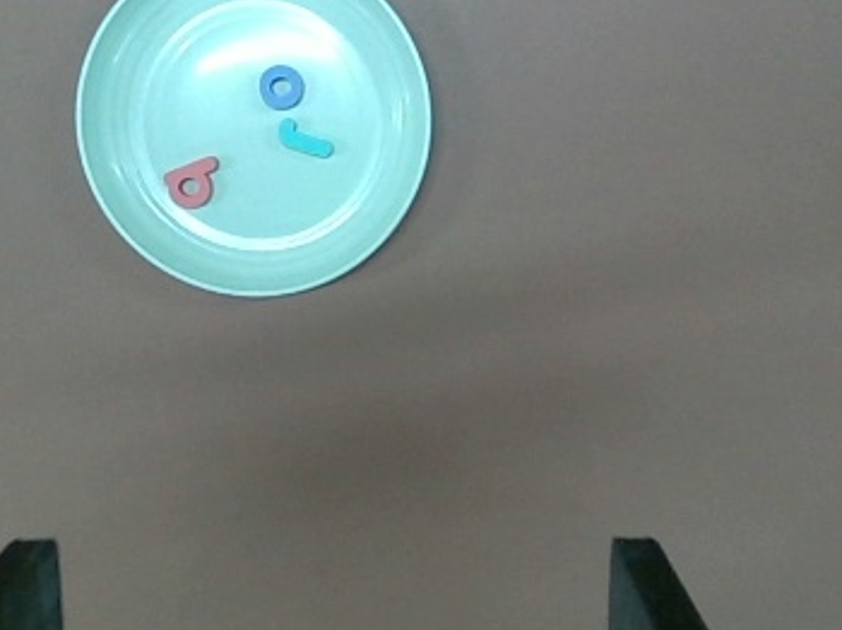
Q1. If I want the jaws centered on the round pale mint-green plate near (x=140, y=32) vertically in the wrist view, how far up or down do I go?
A1. I'd say 12.9 cm up.

Q2. remaining end effector advance to the round pale mint-green plate near (x=140, y=32)?
A2. Approx. 37.1 cm.

Q3. Determine the left-right offset of the round pale mint-green plate near (x=140, y=32) from the fingertips.
A3. My estimate is 13.4 cm to the left.

